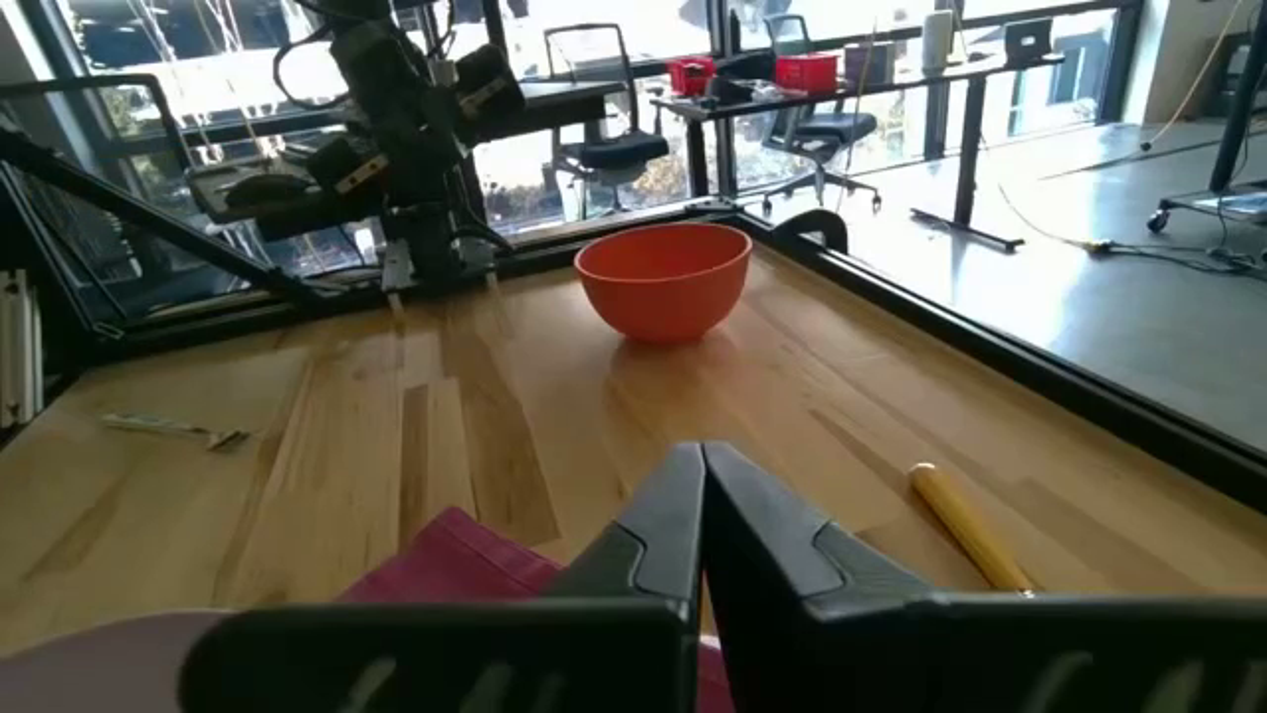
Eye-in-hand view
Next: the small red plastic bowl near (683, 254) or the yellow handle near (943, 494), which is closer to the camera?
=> the yellow handle
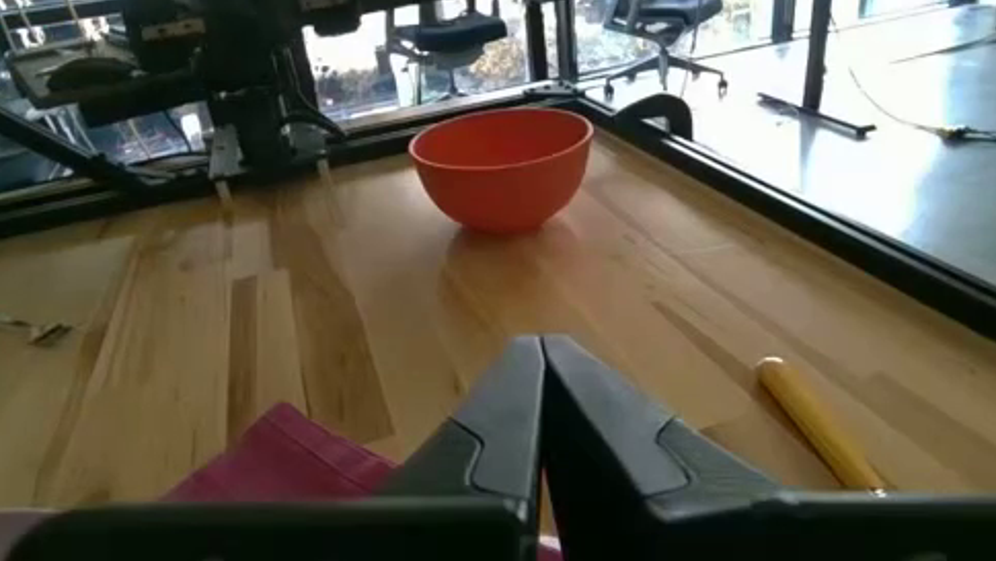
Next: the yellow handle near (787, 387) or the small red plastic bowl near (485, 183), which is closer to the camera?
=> the yellow handle
